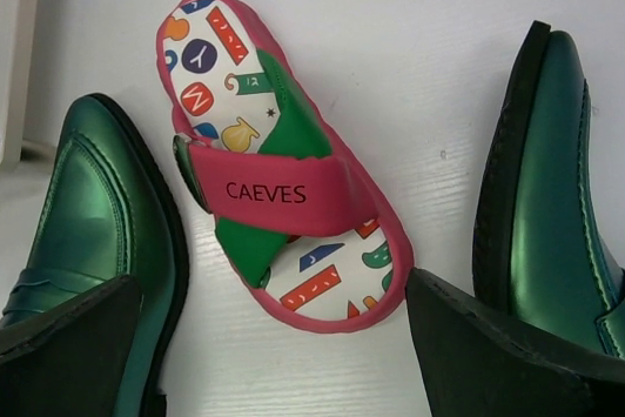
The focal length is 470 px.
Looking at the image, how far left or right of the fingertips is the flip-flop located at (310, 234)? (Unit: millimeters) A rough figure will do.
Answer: 18 mm to the right or so.
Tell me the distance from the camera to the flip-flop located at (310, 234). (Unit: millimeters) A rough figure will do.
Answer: Roughly 246 mm.
